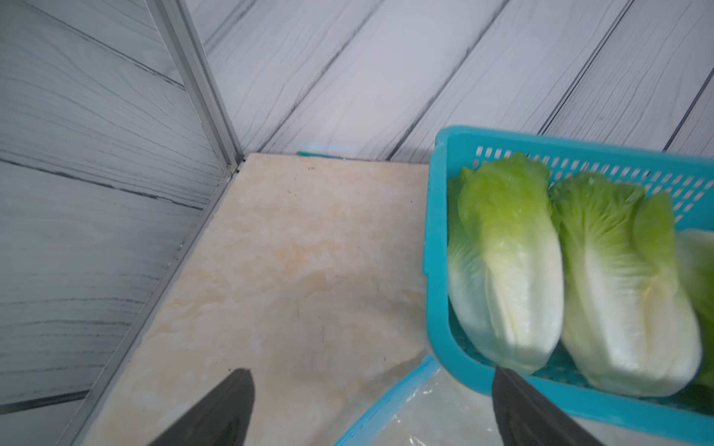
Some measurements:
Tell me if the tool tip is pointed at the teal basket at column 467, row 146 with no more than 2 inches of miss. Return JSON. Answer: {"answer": false}
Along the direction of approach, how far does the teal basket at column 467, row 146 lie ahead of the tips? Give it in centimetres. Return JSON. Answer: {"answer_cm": 23.1}
